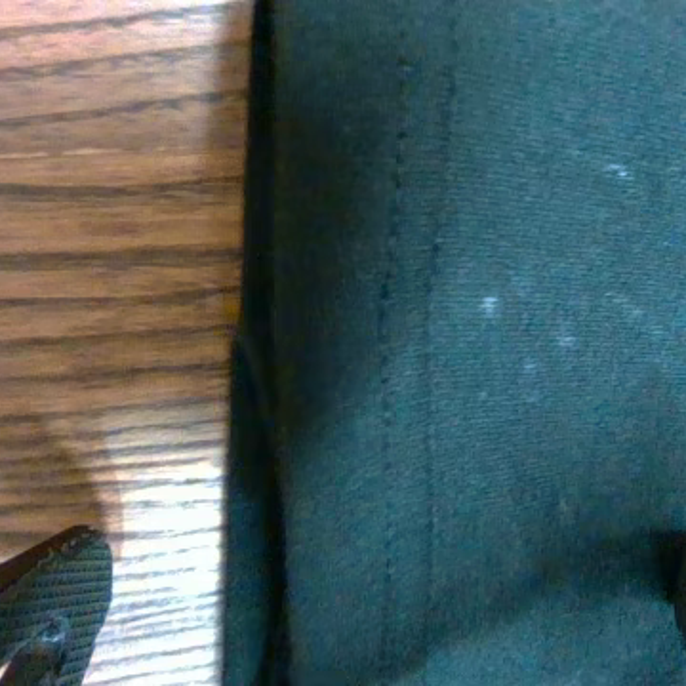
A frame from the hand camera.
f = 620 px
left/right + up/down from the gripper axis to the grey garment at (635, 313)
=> Move 0.039 meters to the right and 0.033 meters up.
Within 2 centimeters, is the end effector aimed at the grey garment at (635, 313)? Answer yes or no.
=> No.
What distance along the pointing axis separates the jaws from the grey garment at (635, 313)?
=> Something like 0.020 meters.
